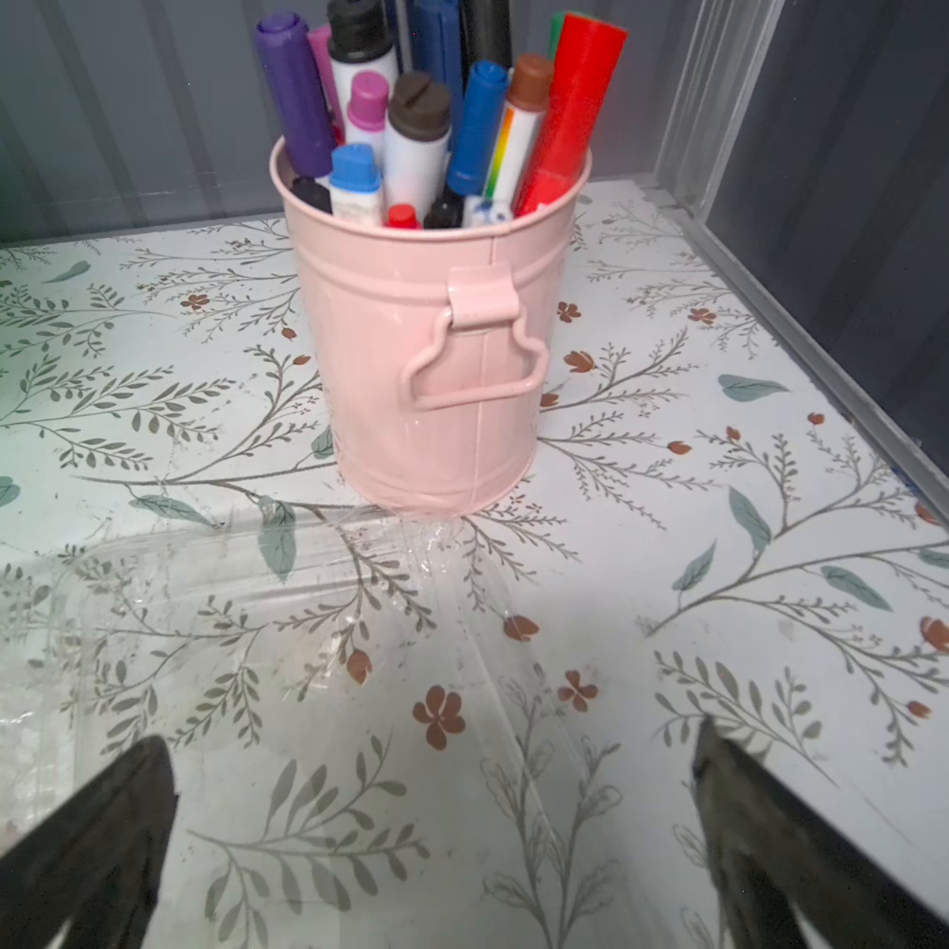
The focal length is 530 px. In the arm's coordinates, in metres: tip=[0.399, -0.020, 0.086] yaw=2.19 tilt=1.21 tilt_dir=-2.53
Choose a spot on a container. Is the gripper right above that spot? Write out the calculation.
Container: pixel (429, 308)
Going straight down, the gripper lands at: (442, 852)
Gap right in the image ≈ -0.003 m
Gap up in the image ≈ 0.111 m
Image right, in the arm's axes = (cos(yaw), sin(yaw)) = (cos(2.19), sin(2.19)) = (-0.580, 0.814)
Image up, in the arm's axes = (-sin(yaw), cos(yaw)) = (-0.814, -0.580)
Move = gap right × image right + gap up × image up = -0.003 × (-0.580, 0.814) + 0.111 × (-0.814, -0.580) = (-0.089, -0.067) m
New position = tip + move = (0.399, -0.020) + (-0.089, -0.067) = (0.310, -0.087) m
Distance to move = √((-0.089)² + (-0.067)²) = 0.111 m
Lined up (within 0.02 m)? 0.111 ≥ 0.02, so no
